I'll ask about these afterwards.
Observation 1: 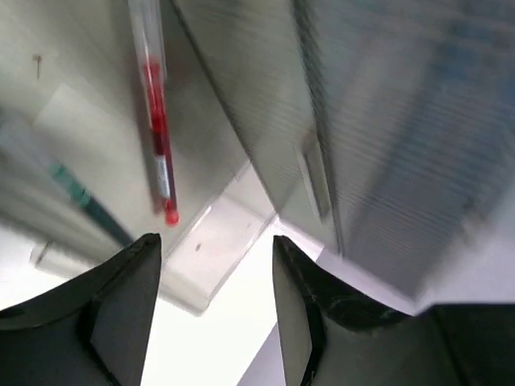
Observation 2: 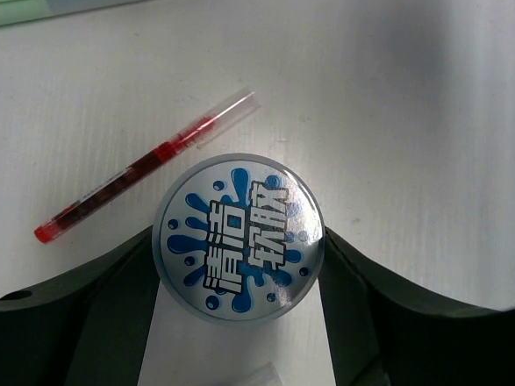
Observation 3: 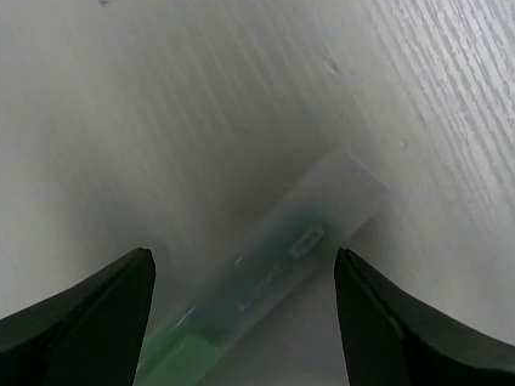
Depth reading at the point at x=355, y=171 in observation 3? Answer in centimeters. I'd say 14.5 centimeters.
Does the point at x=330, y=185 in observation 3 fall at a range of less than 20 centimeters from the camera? yes
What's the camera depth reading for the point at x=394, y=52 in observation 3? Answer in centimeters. The depth is 13.6 centimeters.
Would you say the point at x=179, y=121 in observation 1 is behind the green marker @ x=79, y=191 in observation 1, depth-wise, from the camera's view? yes
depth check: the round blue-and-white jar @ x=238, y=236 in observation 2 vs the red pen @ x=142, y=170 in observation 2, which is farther Farther: the red pen
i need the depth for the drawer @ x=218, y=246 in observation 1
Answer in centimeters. Estimated at 35.0 centimeters.
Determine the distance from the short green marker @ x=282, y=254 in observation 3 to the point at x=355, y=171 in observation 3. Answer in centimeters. The distance is about 3.5 centimeters.
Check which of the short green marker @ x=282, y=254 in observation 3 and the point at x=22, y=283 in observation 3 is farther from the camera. The point at x=22, y=283 in observation 3 is farther.
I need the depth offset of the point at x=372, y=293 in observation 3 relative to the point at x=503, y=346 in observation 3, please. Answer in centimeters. Depth difference is 2.8 centimeters.
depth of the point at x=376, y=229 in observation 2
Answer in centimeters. I'd say 21.3 centimeters.
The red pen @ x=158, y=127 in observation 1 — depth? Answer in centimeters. Maybe 20.5 centimeters.
